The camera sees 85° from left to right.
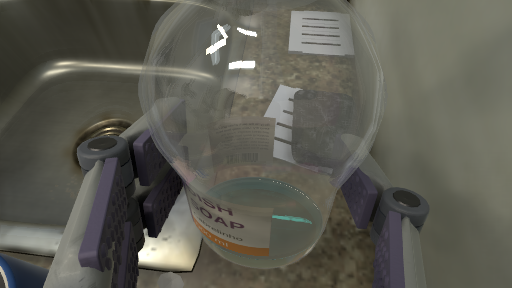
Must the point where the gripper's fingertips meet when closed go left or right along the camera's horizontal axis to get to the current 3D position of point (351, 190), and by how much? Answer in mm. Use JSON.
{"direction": "right", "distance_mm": 38}

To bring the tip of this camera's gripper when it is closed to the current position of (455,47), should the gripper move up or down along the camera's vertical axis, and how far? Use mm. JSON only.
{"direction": "up", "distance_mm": 59}

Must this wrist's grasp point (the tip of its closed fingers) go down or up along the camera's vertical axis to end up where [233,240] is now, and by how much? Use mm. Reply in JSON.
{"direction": "down", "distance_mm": 42}

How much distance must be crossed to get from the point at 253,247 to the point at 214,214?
35 mm

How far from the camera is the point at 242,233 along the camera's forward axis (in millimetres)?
130

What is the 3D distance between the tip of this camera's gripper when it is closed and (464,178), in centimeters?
10.0

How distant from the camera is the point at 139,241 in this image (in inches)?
4.21

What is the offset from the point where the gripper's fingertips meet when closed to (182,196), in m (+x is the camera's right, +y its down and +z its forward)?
(-0.068, 0.041, 0.121)

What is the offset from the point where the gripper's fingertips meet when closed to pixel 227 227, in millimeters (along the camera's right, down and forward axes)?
(-15, 32, -4)

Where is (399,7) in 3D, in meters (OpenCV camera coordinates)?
(0.119, -0.114, 0.232)

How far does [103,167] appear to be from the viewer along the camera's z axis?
0.263ft

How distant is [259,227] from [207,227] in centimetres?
3.6

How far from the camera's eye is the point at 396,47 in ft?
0.756

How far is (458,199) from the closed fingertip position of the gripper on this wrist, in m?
0.101

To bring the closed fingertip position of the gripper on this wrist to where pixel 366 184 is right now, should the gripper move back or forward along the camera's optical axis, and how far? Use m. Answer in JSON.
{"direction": "back", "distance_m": 0.030}

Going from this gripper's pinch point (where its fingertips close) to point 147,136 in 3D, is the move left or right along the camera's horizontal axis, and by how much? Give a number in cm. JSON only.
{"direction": "left", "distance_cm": 4.0}

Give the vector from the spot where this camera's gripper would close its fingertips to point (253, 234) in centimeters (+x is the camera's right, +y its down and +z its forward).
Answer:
(-0.3, 3.5, -0.4)

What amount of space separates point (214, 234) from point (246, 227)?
31 mm

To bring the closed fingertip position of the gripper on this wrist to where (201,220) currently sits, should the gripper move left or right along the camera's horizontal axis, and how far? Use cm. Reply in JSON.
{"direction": "left", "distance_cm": 2.9}

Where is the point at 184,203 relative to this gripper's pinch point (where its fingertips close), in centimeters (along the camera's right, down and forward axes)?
(-6.5, 4.7, 11.7)
